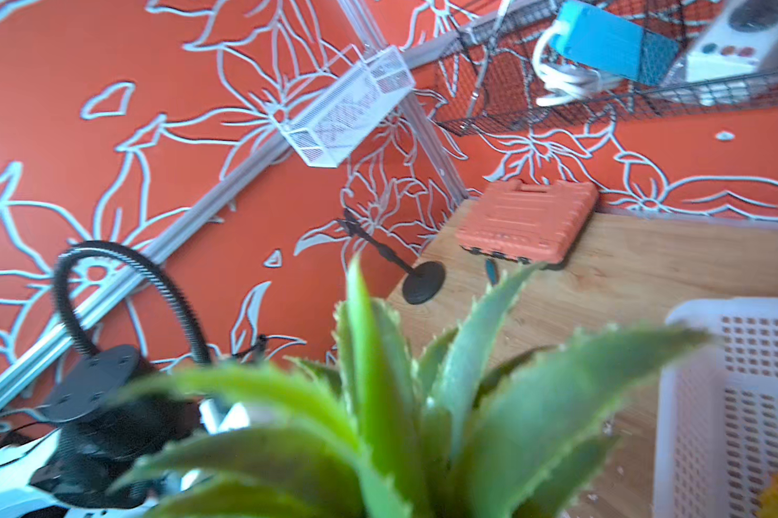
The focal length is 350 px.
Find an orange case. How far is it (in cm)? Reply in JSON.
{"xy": [524, 223], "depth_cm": 73.4}
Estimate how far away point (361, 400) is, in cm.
6.9
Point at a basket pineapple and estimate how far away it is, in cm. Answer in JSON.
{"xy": [429, 460], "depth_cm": 6.9}
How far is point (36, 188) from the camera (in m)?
0.536
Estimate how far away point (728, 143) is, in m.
0.515
